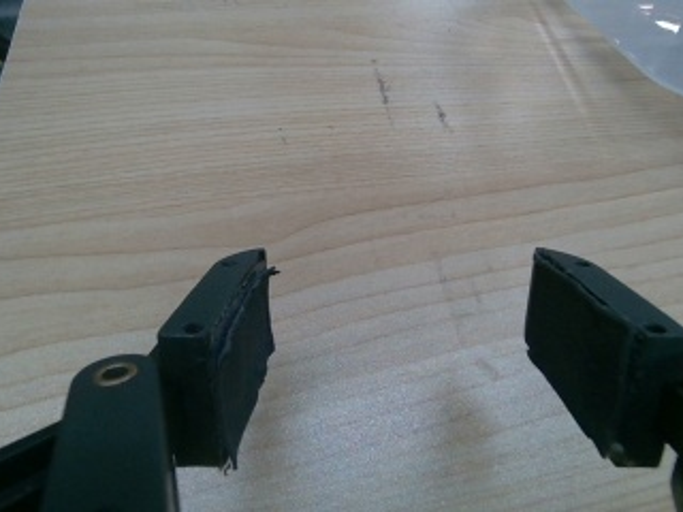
Of the point at 466,378 and the point at 526,71, which is a longer way from the camera? The point at 526,71.
Of the point at 400,338 and the point at 348,122, which is a longer way from the camera? The point at 348,122.
Can you tell how far the point at 295,267 is from the camera? Roughly 15 centimeters.
I'd like the distance from the camera to the point at 410,265. Roughly 15 centimeters.
What's the depth to the point at 639,227? Roughly 16 centimeters.
I want to know how far the point at 348,122 is from the point at 526,71. Roughly 9 centimeters.
Taking depth into account, what's the distance between the point at 295,267 and the point at 466,378? Roughly 6 centimeters.
